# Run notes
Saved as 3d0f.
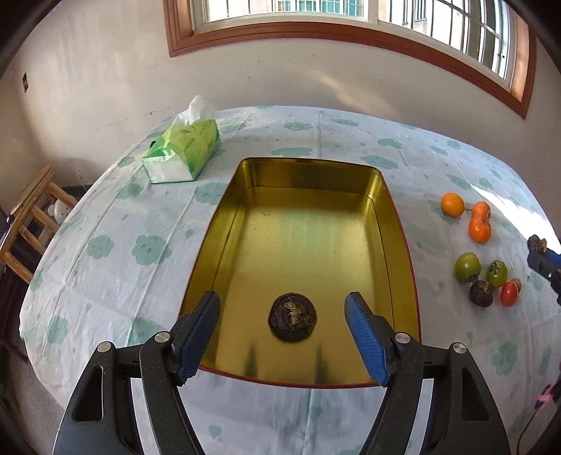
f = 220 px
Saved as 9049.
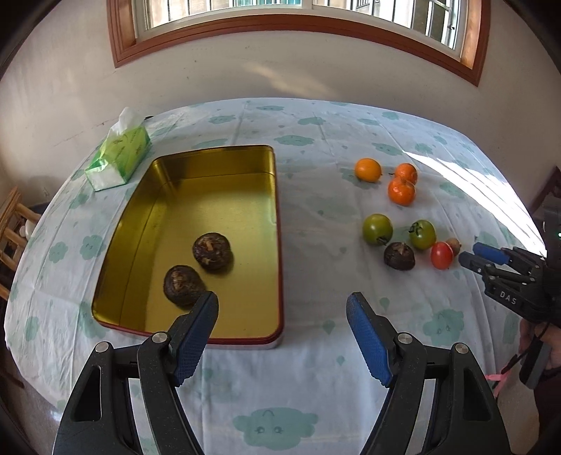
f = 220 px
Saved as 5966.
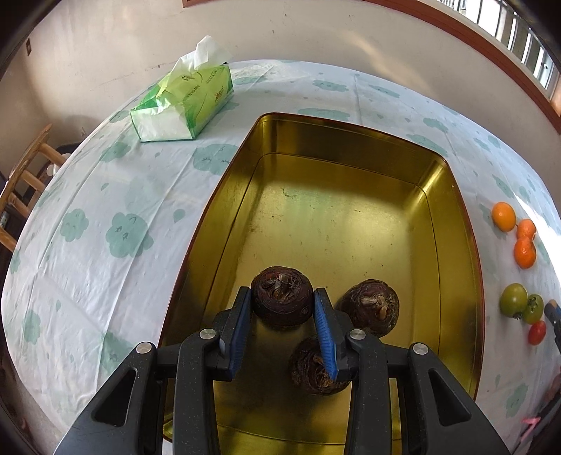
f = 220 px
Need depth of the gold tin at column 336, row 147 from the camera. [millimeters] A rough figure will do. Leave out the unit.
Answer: 179
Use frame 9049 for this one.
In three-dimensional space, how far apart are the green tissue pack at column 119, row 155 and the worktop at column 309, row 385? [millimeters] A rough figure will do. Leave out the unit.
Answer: 427
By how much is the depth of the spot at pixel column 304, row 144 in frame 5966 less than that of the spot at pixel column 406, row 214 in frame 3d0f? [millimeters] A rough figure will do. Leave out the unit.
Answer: 74
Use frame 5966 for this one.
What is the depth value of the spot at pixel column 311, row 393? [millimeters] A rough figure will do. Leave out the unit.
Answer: 93
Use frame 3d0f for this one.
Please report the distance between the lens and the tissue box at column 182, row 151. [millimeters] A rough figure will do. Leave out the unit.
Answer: 282
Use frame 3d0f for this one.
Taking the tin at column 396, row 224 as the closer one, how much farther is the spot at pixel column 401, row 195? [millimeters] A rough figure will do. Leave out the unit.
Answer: 95
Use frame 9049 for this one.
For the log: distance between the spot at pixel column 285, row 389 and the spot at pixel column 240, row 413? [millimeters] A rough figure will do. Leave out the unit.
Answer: 46
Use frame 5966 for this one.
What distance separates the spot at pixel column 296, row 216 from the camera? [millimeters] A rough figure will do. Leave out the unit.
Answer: 169
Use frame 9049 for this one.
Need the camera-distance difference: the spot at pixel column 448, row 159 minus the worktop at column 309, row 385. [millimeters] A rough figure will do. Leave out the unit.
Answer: 226
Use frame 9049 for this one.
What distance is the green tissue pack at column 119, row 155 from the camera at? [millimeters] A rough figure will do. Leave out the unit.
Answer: 278
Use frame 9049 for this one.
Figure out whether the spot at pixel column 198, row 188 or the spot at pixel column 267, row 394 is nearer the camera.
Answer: spot at pixel column 267, row 394
